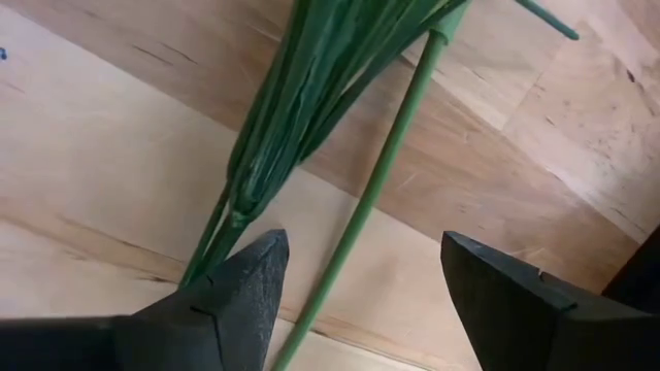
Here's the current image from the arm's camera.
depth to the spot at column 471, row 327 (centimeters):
8.7
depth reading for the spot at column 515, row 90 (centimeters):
11.8
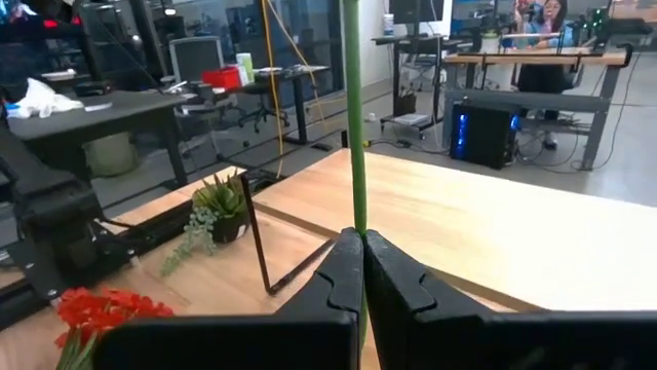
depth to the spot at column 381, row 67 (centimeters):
523.7
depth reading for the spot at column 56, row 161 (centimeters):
83.2
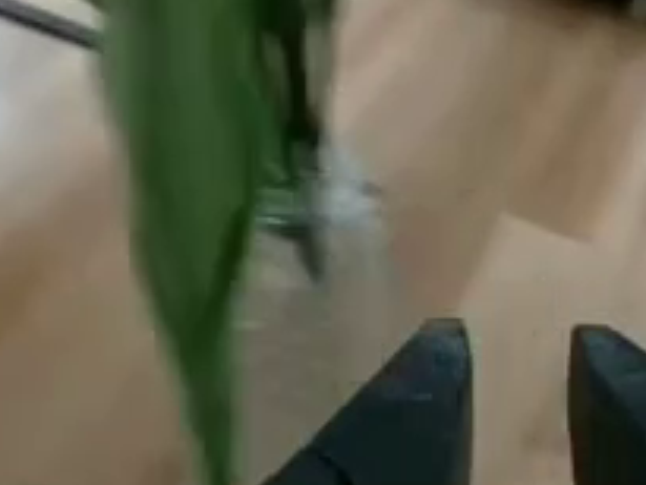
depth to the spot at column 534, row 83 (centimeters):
49.3
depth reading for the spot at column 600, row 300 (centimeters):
39.1
